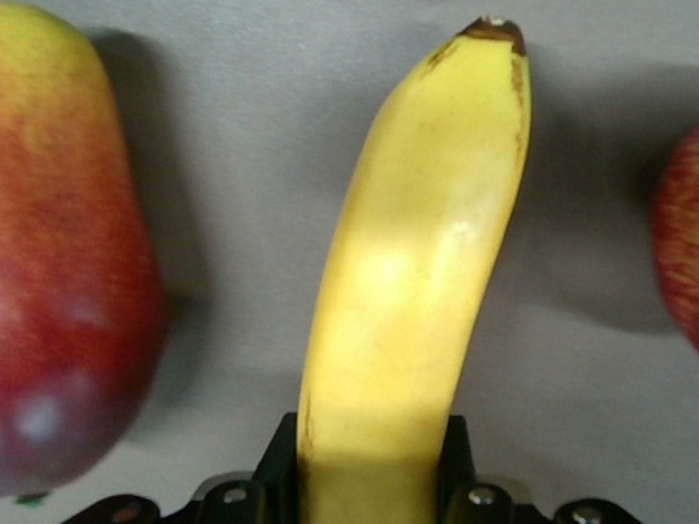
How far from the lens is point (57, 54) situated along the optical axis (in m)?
0.138

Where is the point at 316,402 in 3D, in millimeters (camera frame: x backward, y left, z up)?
(-132, 7, -30)

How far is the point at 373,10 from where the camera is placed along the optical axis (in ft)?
0.507

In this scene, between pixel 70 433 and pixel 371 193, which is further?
pixel 70 433

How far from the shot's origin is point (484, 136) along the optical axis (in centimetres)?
11.7

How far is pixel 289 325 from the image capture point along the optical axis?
18.2cm

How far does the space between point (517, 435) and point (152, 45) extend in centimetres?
15.3

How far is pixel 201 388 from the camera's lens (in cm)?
19.3

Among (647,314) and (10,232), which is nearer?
(10,232)

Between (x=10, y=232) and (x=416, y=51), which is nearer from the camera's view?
(x=10, y=232)

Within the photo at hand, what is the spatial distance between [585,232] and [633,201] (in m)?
0.015

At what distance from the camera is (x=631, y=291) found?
16.1 cm

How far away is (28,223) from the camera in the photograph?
0.133 meters

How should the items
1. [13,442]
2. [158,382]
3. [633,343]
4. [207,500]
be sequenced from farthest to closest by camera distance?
[158,382], [633,343], [13,442], [207,500]

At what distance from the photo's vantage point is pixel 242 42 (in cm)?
16.3

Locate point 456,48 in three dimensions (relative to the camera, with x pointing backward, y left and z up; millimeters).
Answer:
(-119, -22, 43)

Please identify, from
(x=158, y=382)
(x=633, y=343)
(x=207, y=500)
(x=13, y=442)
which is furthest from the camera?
(x=158, y=382)

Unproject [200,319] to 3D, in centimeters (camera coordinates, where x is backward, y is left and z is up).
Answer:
(-18.7, 4.4, -1.7)

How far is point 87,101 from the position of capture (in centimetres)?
14.2

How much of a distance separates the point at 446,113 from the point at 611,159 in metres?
0.062

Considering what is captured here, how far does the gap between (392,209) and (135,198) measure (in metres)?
0.072

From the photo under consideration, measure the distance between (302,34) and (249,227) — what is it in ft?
0.183
